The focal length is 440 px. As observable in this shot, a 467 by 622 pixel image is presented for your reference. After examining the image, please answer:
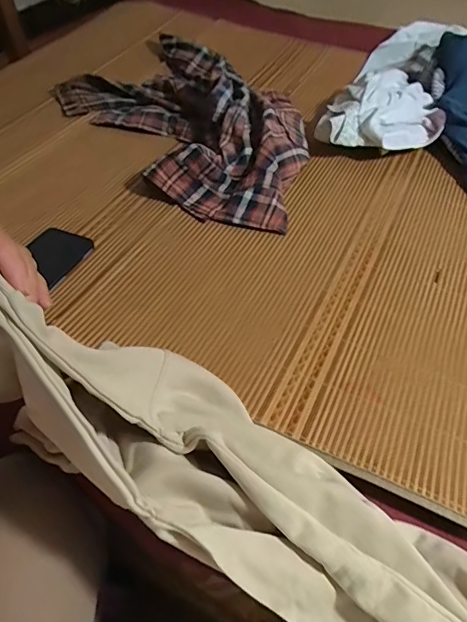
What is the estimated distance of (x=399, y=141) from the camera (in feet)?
2.346

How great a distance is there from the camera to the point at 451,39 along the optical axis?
2.755ft

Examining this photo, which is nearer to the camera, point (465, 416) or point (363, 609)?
point (363, 609)

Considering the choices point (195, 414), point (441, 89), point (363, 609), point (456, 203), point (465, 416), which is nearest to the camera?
point (363, 609)

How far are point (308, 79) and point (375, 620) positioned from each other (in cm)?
89.4

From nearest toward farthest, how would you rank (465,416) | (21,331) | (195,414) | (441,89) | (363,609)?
(21,331) < (363,609) < (195,414) < (465,416) < (441,89)

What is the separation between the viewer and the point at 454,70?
77.3 cm

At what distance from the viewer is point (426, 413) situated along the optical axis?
45.2 centimetres

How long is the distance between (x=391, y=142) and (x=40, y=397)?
0.651 metres

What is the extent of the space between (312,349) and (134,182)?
38.2 cm

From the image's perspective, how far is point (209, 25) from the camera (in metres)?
0.996

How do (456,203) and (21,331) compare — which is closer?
(21,331)

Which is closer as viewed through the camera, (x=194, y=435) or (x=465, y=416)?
(x=194, y=435)

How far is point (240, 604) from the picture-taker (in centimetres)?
48.1

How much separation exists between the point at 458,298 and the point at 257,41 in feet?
2.517

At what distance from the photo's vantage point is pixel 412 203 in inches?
26.76

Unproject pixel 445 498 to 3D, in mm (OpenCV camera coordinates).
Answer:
(185, 163, 384)

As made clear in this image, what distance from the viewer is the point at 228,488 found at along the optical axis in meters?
0.343

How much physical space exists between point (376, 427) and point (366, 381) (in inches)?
2.19

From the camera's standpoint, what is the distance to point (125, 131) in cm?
75.6

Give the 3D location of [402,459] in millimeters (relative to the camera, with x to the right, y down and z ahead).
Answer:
(157, 138, 410)

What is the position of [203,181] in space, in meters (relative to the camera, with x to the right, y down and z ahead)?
(-0.044, -0.189, 0.643)
